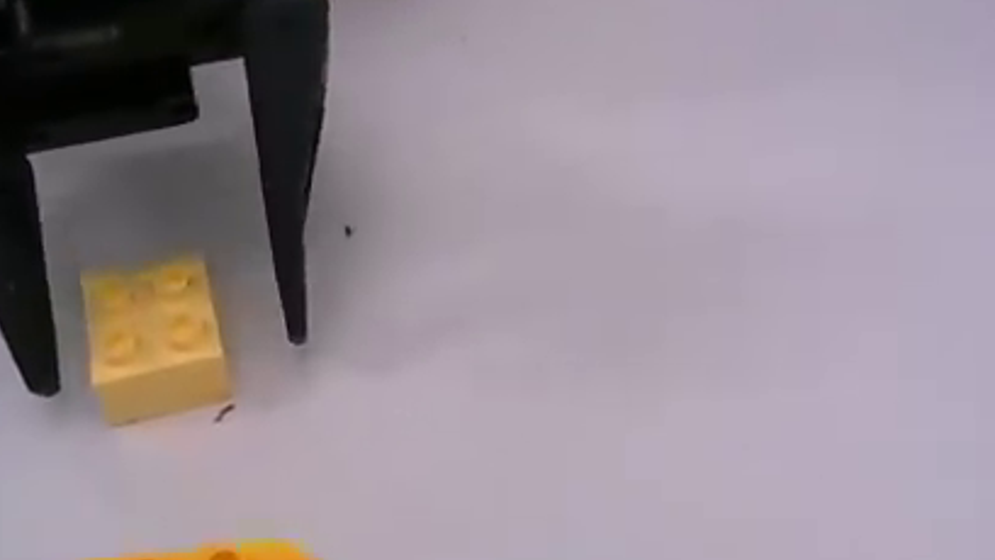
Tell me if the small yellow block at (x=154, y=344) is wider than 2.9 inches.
nope
